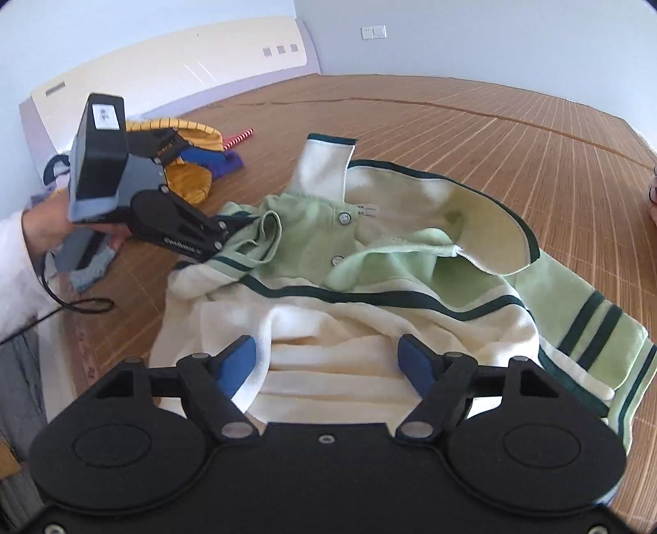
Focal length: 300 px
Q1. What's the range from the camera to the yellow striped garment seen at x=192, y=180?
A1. about 39.0 centimeters

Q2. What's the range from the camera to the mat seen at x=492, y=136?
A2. about 46.5 centimeters

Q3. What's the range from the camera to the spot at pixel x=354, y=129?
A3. about 55.1 centimeters

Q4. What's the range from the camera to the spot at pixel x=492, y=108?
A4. about 65.9 centimeters

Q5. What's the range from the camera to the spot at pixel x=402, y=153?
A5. about 42.1 centimeters

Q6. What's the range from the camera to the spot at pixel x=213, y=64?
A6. about 129.3 centimeters

